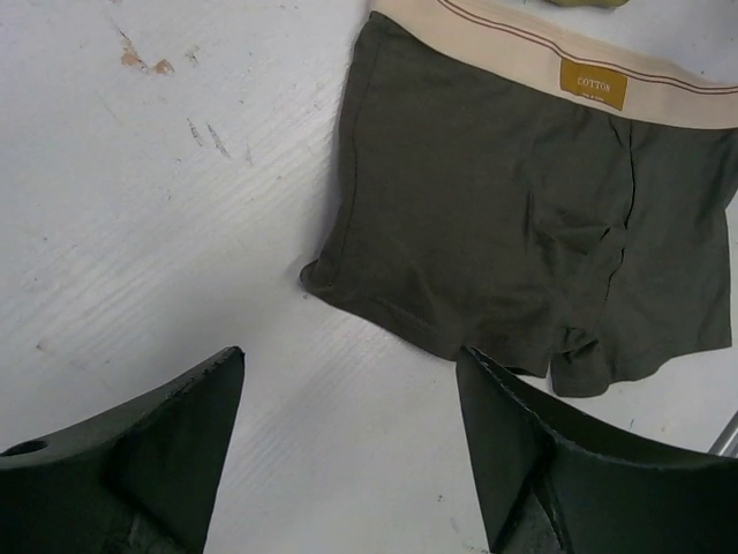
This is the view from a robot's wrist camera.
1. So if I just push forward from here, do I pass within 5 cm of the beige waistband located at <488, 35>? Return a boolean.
false
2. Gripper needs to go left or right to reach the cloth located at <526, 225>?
right
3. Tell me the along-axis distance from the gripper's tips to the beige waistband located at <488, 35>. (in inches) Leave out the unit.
8.6
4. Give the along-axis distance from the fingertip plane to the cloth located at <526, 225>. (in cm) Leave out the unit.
13.6
